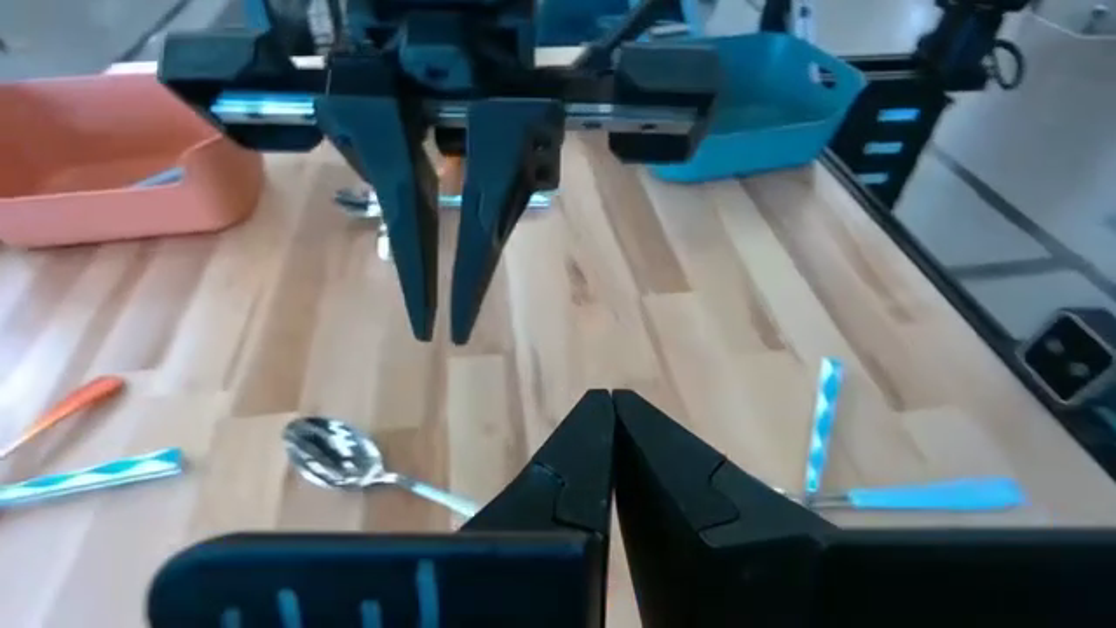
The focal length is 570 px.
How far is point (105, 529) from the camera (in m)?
0.28
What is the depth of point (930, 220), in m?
1.79
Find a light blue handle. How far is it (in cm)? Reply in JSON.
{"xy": [979, 494], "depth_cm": 29.4}
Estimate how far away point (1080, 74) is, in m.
2.55
